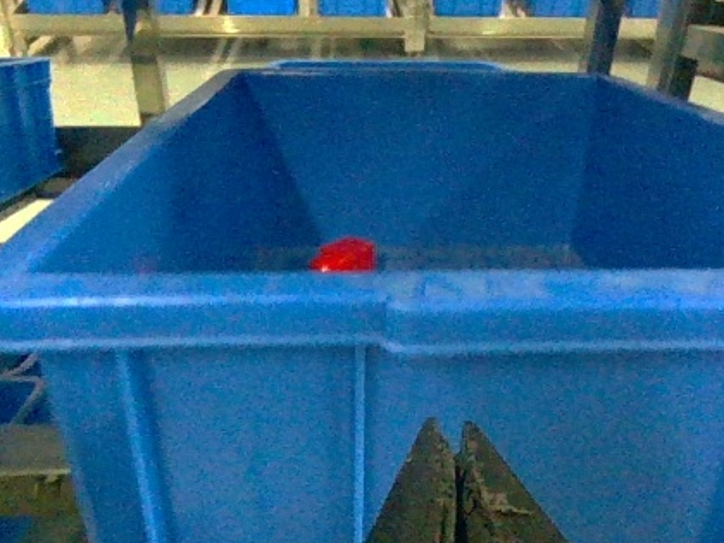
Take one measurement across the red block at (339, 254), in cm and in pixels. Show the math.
Real size ≈ 5.2 cm
Edge pixels: (318, 254), (376, 254)
Size in pixels = 376 - 318 = 58 px
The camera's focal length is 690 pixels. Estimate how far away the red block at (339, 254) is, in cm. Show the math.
Depth = focal length * real size / size in pixels = 690 * 5.2 / 58 = 61.9 cm
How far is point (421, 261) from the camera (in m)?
0.66
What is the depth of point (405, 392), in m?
0.20
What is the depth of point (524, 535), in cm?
7.4
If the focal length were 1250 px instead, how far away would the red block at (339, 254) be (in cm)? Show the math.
Depth = focal length * real size / size in pixels = 1250 * 5.2 / 58 = 112.1 cm
